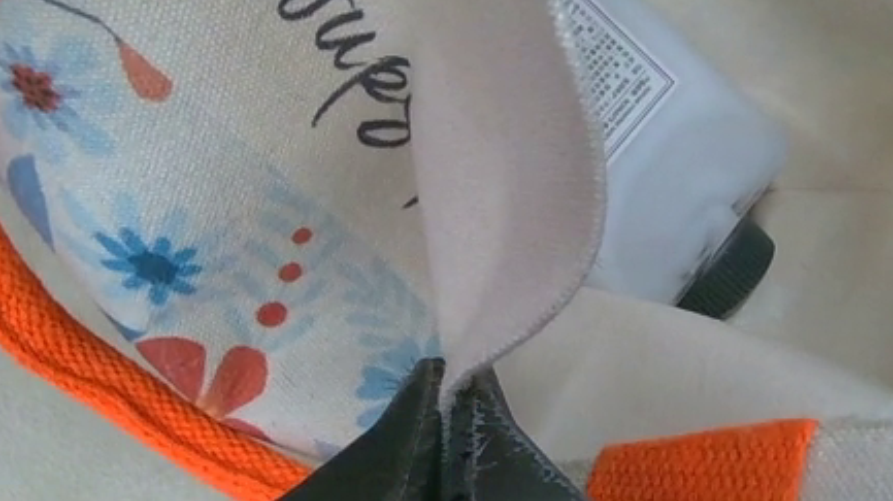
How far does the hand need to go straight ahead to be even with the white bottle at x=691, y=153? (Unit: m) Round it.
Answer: 0.08
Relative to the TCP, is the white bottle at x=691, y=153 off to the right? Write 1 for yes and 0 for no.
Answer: 1
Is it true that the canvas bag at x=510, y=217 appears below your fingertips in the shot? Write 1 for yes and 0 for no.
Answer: 0
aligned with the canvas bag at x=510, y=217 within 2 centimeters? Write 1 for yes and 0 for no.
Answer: 0
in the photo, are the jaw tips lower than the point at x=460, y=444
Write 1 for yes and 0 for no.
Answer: 0
